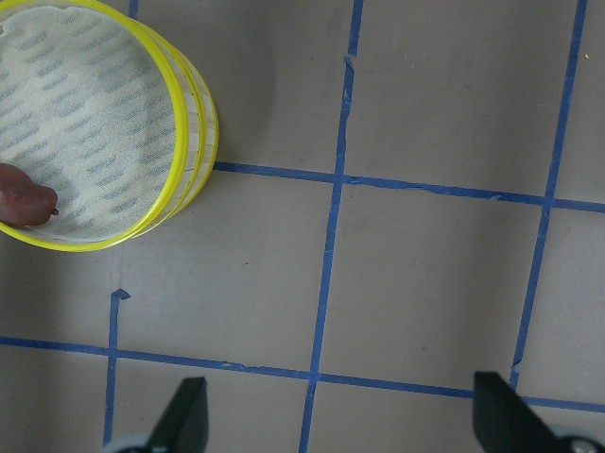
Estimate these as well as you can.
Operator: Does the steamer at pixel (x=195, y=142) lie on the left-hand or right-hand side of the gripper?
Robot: The answer is left.
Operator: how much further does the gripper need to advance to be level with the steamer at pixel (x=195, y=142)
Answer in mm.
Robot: 250 millimeters or so.
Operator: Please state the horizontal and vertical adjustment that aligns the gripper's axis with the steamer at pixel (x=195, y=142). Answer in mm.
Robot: It's 111 millimeters left and 106 millimeters up.
